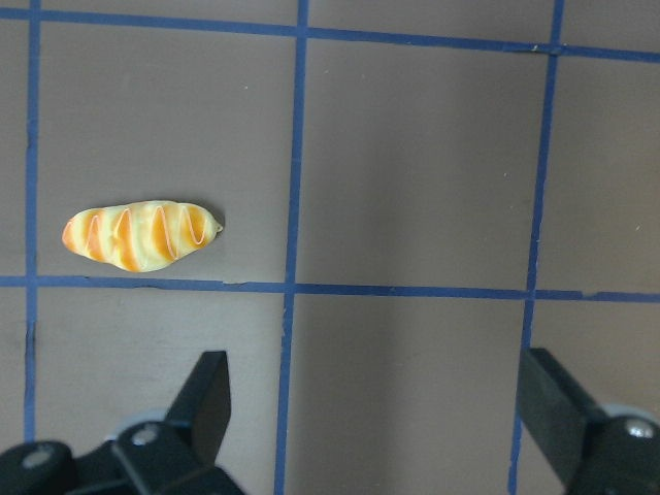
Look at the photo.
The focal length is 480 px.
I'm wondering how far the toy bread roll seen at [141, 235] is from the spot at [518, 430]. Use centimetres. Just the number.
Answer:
41
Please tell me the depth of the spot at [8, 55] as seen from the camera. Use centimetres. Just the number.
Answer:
43
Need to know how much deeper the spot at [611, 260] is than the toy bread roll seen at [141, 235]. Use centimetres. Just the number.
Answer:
7
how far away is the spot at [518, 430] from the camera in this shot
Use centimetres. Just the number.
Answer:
50
